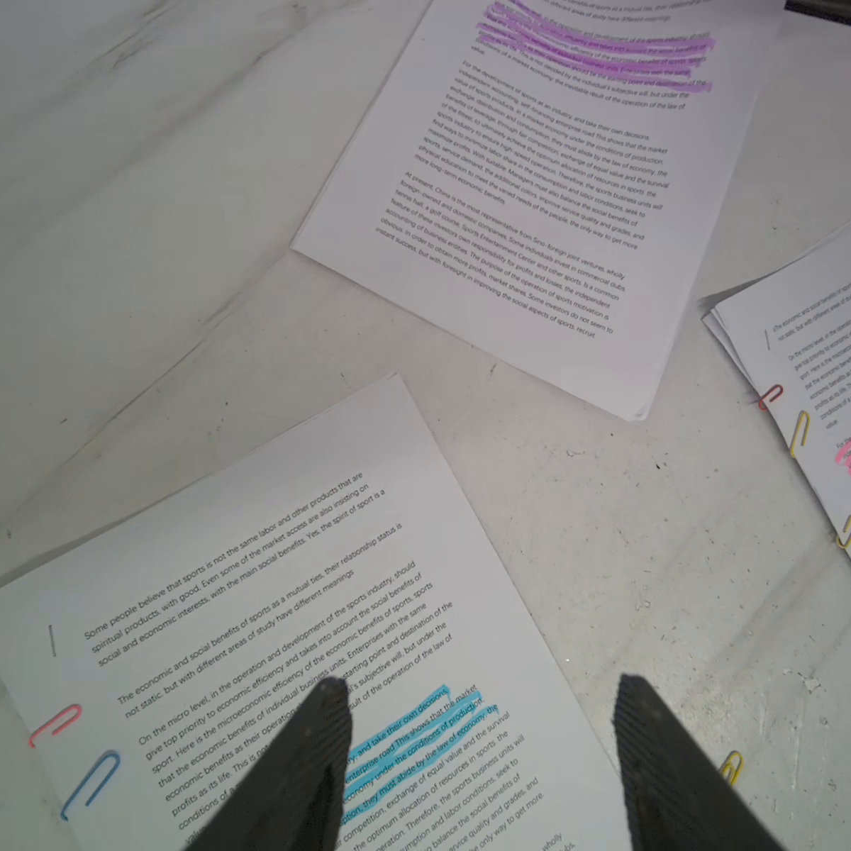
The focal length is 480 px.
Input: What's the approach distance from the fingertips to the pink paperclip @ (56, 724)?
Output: 69 millimeters
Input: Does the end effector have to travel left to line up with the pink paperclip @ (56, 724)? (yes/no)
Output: yes
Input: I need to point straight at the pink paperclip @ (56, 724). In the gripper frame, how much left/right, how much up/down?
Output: 182 millimeters to the left, 114 millimeters down
